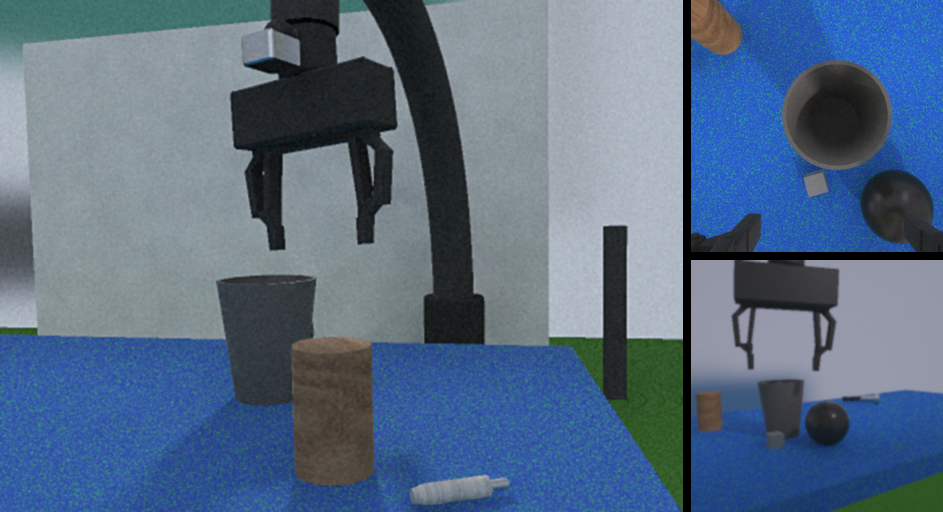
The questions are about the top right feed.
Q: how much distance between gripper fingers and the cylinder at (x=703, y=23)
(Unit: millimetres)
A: About 191mm.
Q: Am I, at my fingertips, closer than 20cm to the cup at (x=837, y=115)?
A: Yes.
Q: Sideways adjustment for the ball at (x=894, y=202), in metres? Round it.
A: 0.05m to the right.
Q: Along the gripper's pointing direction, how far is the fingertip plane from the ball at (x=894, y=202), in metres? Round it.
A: About 0.05m.
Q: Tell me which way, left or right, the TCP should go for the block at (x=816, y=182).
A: Left.
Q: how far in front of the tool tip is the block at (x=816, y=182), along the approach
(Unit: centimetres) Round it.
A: About 9cm.
